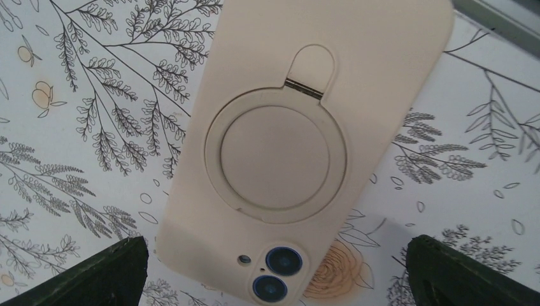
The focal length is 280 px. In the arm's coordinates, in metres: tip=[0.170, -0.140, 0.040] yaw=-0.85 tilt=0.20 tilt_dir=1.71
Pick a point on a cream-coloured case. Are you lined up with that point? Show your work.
Cream-coloured case: at (319, 65)
Where the gripper would land: (286, 213)
Gap right in the image ≈ 0.012 m
Gap up in the image ≈ 0.061 m
Image right, in the arm's axes = (cos(yaw), sin(yaw)) = (cos(-0.85), sin(-0.85)) = (0.660, -0.751)
Image up, in the arm's axes = (-sin(yaw), cos(yaw)) = (0.751, 0.660)
Move = gap right * image right + gap up * image up = 0.012 * (0.660, -0.751) + 0.061 * (0.751, 0.660) = (0.054, 0.031) m
Target = tip + move = (0.170, -0.140) + (0.054, 0.031) = (0.224, -0.109) m
Length of the move = sqrt(0.054^2 + 0.031^2) = 0.062 m
Lined up (within 0.02 m)? 0.062 >= 0.02, so no
